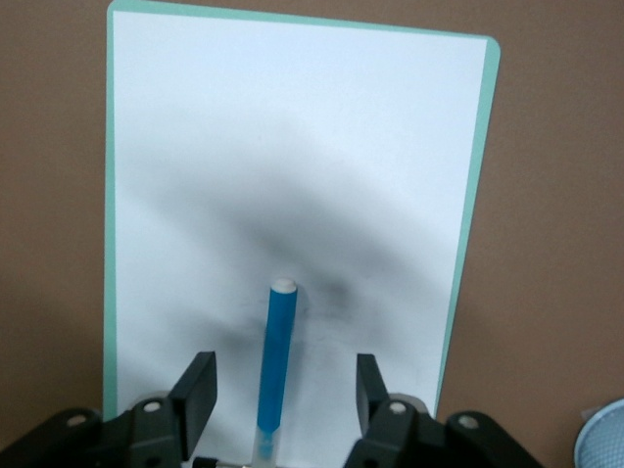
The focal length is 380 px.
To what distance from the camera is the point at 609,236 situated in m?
0.228

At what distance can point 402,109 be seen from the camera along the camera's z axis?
0.715 ft

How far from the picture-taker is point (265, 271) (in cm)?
23.5

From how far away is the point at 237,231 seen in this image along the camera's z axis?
0.232 metres

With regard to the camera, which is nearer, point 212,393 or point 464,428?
point 464,428

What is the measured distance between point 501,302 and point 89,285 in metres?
0.262

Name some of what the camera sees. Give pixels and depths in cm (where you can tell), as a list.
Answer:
- pale blue mesh cup (605, 434)
- white board (292, 147): 22.3 cm
- blue marker (274, 367): 23.0 cm
- brown table (556, 195): 22.5 cm

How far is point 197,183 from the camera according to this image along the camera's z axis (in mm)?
228

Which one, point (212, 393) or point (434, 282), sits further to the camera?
point (434, 282)

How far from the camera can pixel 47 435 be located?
0.331 feet

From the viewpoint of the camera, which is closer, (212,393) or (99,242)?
(212,393)

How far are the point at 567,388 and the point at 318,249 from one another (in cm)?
18.7

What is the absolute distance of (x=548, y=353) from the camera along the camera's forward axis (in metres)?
0.241

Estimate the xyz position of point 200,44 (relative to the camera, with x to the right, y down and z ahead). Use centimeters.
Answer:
(-6.4, -10.8, 21.6)

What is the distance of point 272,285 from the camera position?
234 mm

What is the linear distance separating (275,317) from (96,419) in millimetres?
125

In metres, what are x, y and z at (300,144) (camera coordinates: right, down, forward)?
(-0.007, -0.052, 0.223)

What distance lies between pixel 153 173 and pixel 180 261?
0.056 meters
